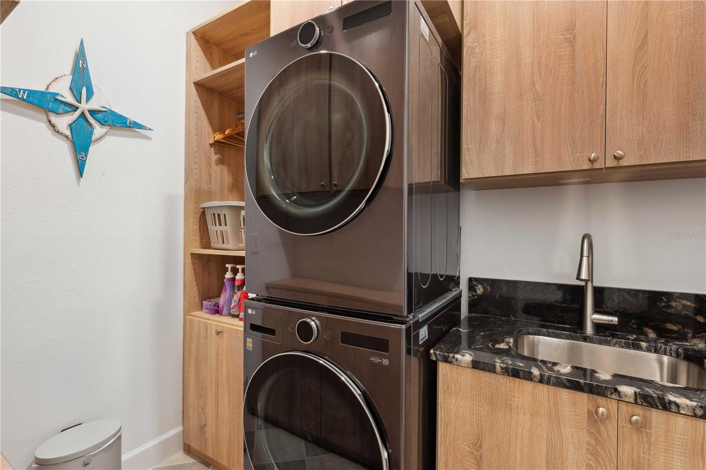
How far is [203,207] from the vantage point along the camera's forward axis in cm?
195

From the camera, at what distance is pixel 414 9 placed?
39.2 inches

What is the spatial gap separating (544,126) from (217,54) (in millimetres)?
1970

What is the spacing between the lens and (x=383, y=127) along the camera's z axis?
97 centimetres

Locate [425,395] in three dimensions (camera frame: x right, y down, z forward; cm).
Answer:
(23, 52, 111)

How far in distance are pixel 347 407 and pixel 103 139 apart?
168cm

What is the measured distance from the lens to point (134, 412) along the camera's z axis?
5.98 ft

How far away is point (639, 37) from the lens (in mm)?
1039

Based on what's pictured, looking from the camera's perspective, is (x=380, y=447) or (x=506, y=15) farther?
(x=506, y=15)

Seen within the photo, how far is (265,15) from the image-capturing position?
1810 millimetres

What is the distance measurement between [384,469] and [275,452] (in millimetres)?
445

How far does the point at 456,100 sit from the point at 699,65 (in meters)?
0.75

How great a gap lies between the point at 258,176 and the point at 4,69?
1.18 metres

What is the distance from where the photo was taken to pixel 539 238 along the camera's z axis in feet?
4.98

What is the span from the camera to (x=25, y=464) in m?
1.44

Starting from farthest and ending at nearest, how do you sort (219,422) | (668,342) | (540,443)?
(219,422) > (668,342) > (540,443)

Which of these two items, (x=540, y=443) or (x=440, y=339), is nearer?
(x=540, y=443)

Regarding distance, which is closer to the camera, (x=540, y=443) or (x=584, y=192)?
(x=540, y=443)

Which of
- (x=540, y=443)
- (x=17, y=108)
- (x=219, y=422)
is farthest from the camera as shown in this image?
(x=219, y=422)

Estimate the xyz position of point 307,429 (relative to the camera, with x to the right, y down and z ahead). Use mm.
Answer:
(-149, 636, 1123)

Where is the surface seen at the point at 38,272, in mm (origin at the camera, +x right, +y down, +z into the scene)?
(-1350, 162, 1478)

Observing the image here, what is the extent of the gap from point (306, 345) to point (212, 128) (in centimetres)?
161

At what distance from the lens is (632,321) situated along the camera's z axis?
131 centimetres
